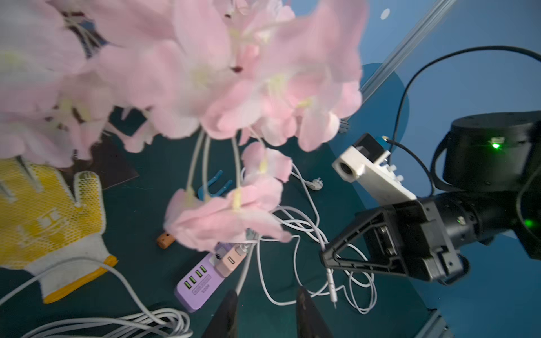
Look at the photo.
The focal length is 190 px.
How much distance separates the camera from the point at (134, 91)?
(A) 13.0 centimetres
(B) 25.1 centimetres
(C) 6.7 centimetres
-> (C)
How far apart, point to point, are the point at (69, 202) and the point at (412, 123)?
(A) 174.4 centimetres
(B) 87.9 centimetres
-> (B)
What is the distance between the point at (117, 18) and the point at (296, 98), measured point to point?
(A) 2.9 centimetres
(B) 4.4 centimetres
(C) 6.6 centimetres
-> (C)
